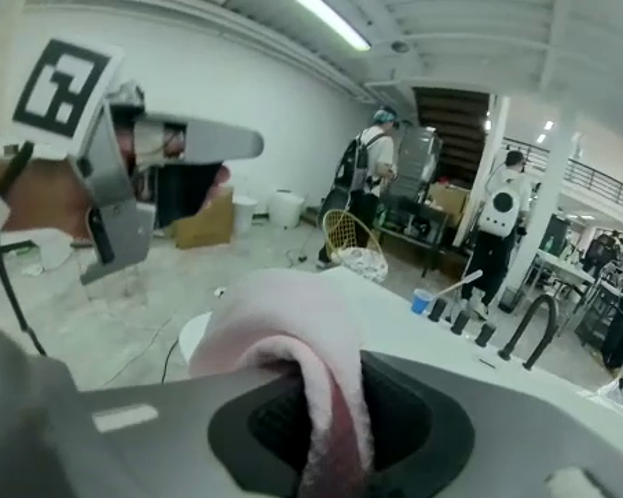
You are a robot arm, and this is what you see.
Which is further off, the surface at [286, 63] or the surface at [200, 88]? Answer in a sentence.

That's the surface at [286, 63].

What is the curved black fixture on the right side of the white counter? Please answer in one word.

Faucet

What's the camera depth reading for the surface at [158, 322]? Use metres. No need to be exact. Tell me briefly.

1.2 m, roughly.

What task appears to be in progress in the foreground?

A gripper is holding a piece of pink fabric beside a white counter.

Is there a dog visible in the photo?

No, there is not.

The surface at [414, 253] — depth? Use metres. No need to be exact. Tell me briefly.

Somewhere near 2.8 m.

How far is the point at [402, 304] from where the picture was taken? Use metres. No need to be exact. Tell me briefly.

0.8 m or so.

